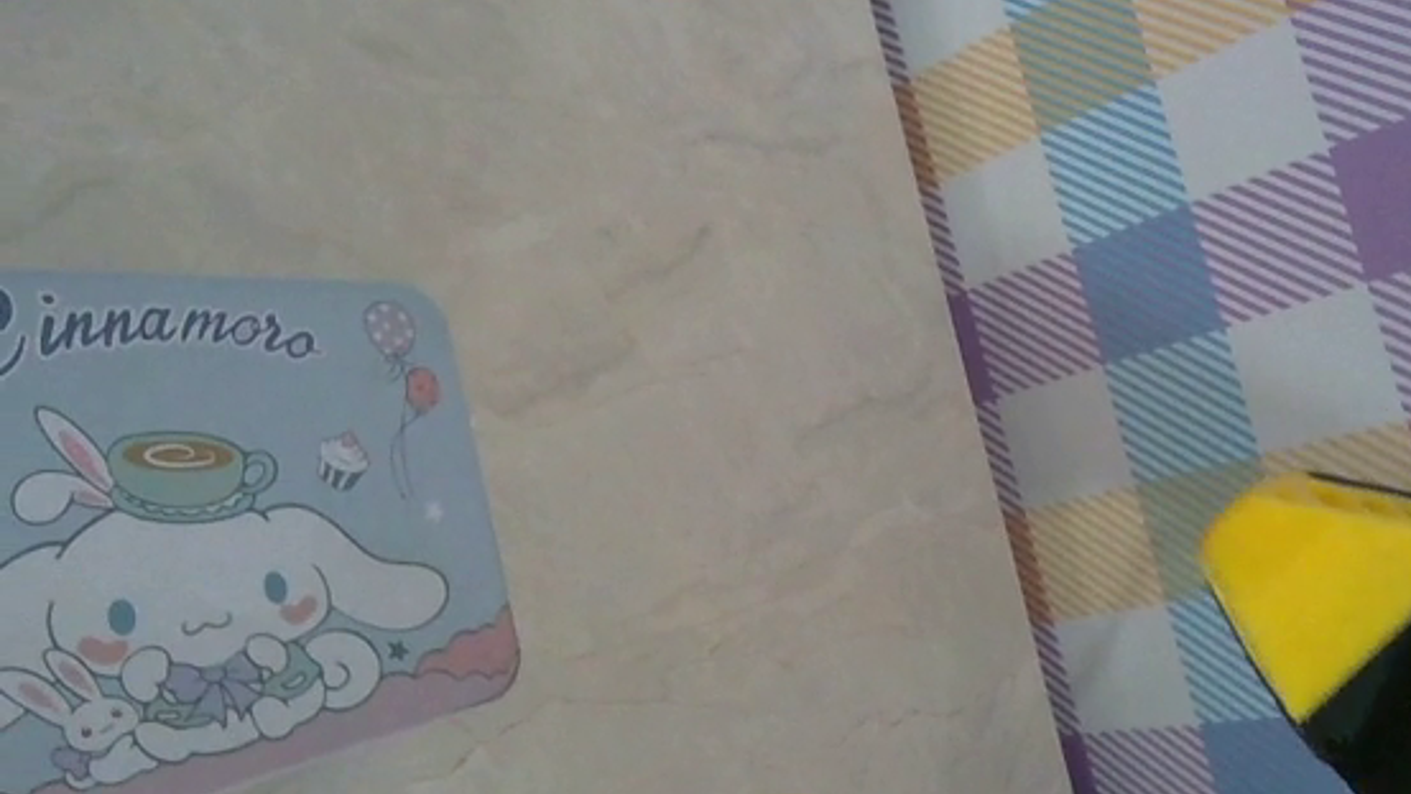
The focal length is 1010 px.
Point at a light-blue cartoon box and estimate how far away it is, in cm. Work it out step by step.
Pixel: (251, 580)
Opposite edges: (258, 282), (258, 774)
Size in the image = 774 - 282 = 492 px
Physical size ~ 12.8 cm
Depth = focal length * physical size / size in the image = 1010 * 12.8 / 492 = 26.3 cm
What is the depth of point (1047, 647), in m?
0.77
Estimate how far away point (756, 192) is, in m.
0.58
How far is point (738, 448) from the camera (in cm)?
51.6
